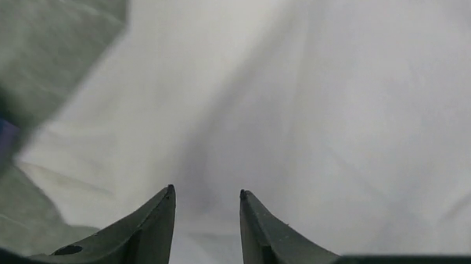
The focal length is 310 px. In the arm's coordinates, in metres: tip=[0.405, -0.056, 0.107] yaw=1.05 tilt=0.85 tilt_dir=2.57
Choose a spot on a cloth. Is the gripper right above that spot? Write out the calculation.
Cloth: at (311, 90)
Where the gripper would land: (206, 178)
Gap right in the picture ≈ 0.083 m
Gap up in the picture ≈ 0.071 m
Picture right, in the arm's axes = (cos(yaw), sin(yaw)) = (cos(1.05), sin(1.05)) = (0.498, 0.867)
Picture up, in the arm's axes = (-sin(yaw), cos(yaw)) = (-0.867, 0.498)
Move = gap right × picture right + gap up × picture up = 0.083 × (0.498, 0.867) + 0.071 × (-0.867, 0.498) = (-0.020, 0.107) m
Goal = tip + move = (0.405, -0.056) + (-0.020, 0.107) = (0.385, 0.051) m
Length of the move = √((-0.020)² + 0.107²) = 0.109 m
Lined up (within 0.02 m)? 0.109 ≥ 0.02, so no
